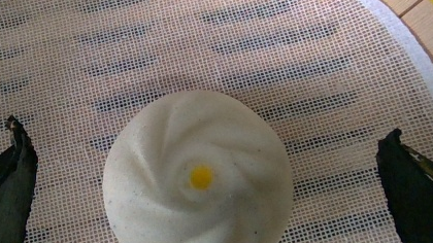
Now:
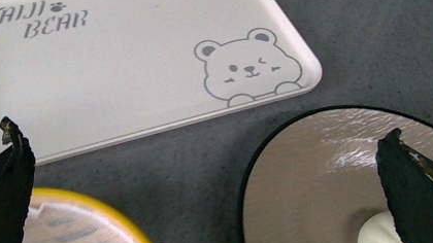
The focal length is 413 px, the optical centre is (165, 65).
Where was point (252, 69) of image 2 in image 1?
out of view
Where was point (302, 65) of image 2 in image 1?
out of view
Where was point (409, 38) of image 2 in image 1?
out of view
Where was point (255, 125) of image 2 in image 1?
out of view
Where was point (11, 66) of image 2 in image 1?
out of view
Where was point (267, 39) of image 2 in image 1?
out of view
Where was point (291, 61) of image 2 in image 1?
out of view
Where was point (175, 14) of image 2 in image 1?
out of view
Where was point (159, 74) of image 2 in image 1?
out of view
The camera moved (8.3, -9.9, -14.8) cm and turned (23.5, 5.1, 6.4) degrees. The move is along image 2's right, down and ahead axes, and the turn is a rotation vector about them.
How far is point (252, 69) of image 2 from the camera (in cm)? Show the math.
Match in image 1: out of view, so can't triangulate
Depth ≈ 46.4 cm
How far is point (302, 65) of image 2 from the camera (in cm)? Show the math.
Match in image 1: out of view, so can't triangulate
Depth ≈ 46.4 cm
